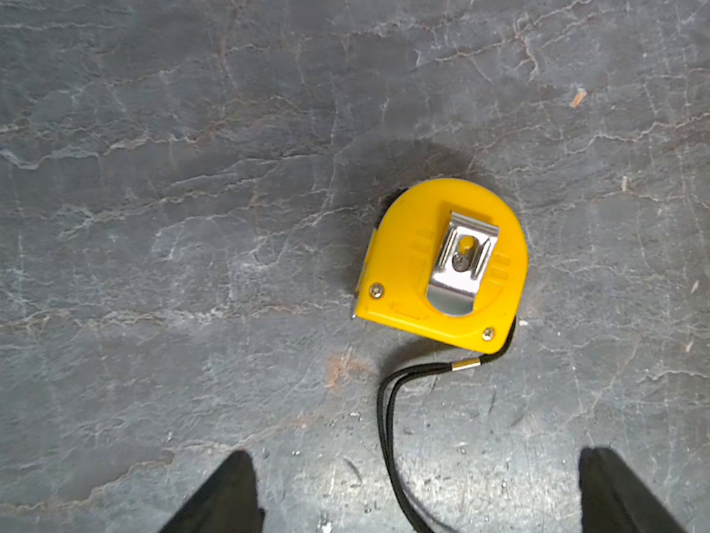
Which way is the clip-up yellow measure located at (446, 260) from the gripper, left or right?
Right.
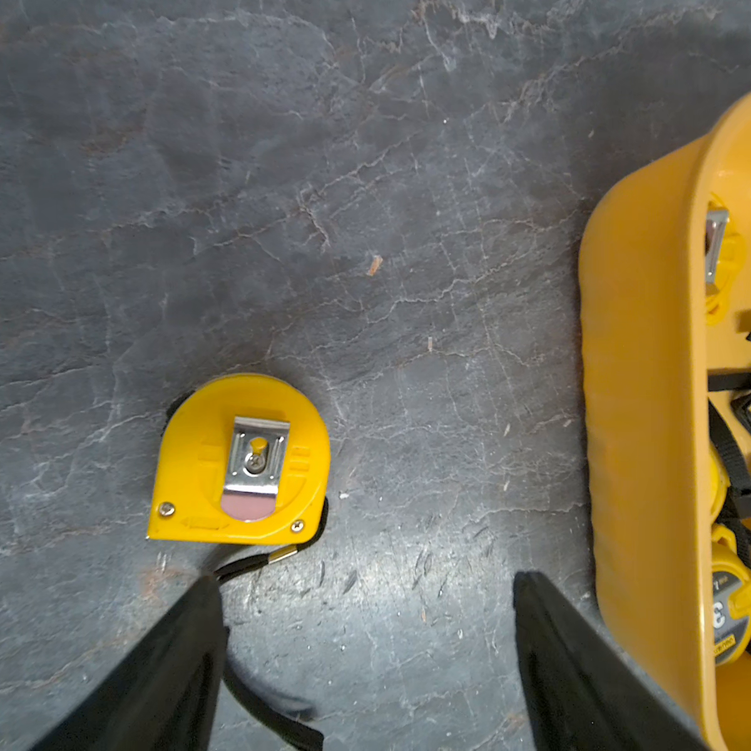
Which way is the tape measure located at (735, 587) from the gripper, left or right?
Right.
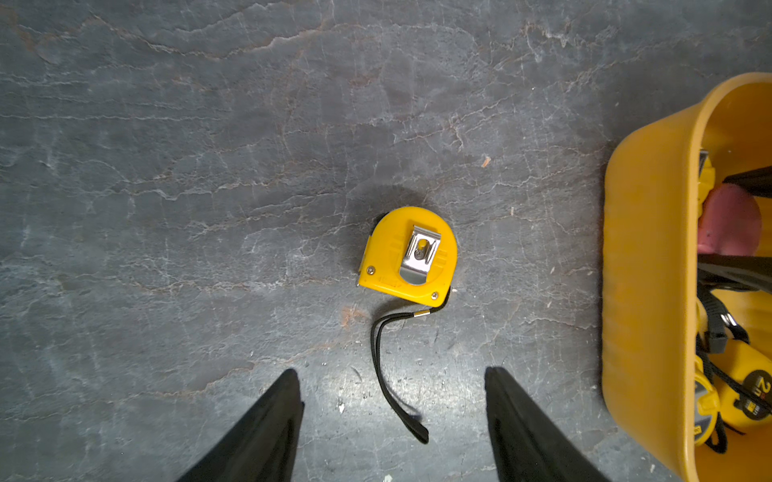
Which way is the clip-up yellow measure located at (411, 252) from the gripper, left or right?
Right.
